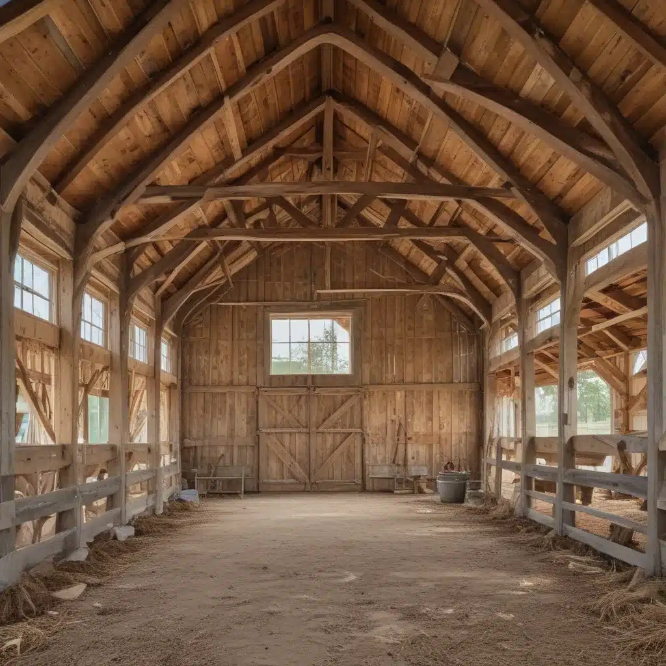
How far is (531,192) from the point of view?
8359mm

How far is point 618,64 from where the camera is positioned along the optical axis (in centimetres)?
571

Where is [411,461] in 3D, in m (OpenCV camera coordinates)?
(1.84, 3.02, 15.53)

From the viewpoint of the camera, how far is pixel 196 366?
15.7 meters

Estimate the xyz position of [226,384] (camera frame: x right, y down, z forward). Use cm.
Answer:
(-255, 123, 1570)

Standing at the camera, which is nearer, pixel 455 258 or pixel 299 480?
pixel 455 258

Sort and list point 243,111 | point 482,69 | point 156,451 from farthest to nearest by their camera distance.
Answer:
point 156,451 > point 243,111 > point 482,69

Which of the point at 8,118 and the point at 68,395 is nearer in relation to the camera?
the point at 8,118

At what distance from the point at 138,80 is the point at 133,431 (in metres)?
7.28

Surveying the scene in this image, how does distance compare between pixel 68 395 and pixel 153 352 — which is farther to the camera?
pixel 153 352

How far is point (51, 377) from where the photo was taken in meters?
8.99

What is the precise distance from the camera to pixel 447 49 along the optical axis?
689cm

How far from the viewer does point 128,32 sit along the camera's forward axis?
238 inches

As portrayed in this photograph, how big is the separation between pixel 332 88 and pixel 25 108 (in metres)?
5.24

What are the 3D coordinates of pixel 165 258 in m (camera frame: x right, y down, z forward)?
(-2.59, -1.15, 10.23)

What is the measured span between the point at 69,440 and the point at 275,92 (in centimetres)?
540

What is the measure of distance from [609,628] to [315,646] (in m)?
2.11

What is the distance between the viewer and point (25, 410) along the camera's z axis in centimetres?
1036

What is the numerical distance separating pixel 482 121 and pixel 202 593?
6.07 metres

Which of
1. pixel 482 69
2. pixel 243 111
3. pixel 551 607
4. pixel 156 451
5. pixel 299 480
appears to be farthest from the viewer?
pixel 299 480

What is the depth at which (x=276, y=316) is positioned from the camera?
1588cm

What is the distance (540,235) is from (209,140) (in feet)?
16.1

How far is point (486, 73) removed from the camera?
23.3 ft
